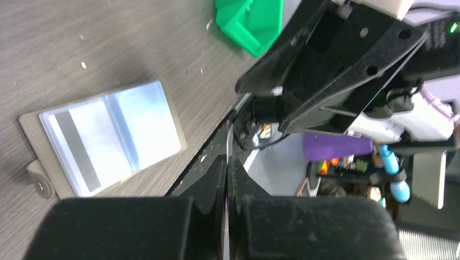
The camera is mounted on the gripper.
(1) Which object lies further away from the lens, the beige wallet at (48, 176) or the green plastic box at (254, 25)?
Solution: The green plastic box is further away.
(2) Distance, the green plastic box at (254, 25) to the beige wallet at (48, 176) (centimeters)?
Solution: Best guess: 44.9cm.
